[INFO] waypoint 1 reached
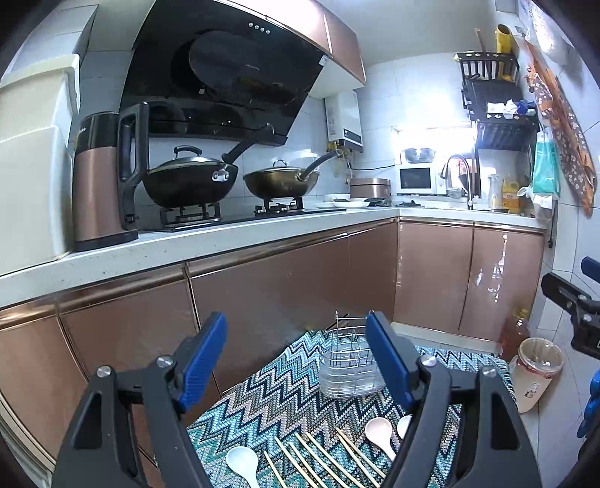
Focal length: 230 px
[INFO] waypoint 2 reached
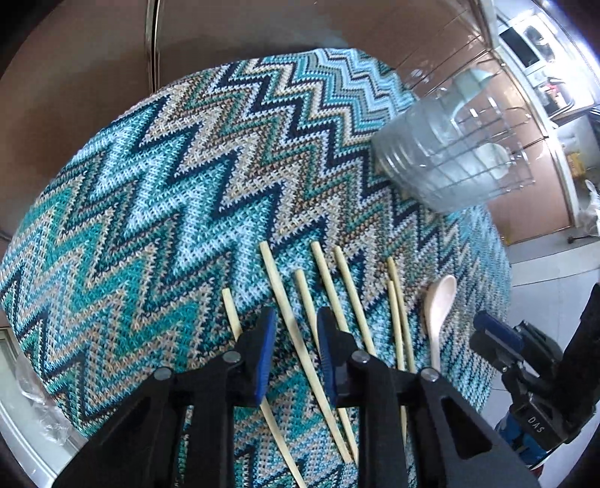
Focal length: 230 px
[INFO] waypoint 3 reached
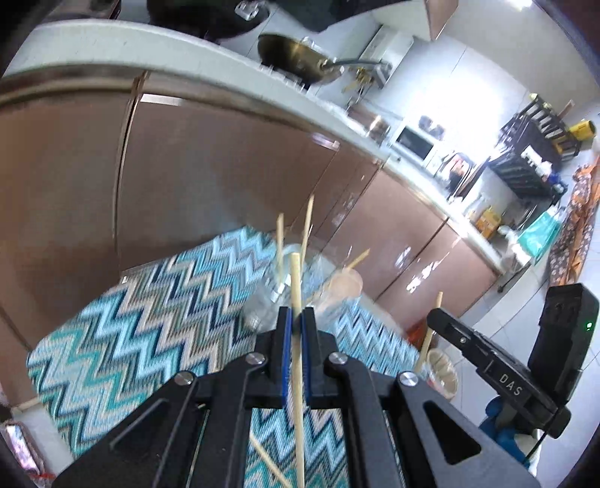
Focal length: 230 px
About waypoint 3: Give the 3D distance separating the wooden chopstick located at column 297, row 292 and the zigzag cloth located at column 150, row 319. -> 25.6 cm.
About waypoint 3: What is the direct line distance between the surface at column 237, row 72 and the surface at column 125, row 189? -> 21.3 cm.
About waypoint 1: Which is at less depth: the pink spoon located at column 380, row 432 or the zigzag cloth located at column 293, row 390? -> The pink spoon.
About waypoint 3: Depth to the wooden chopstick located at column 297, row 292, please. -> 13.0 cm.
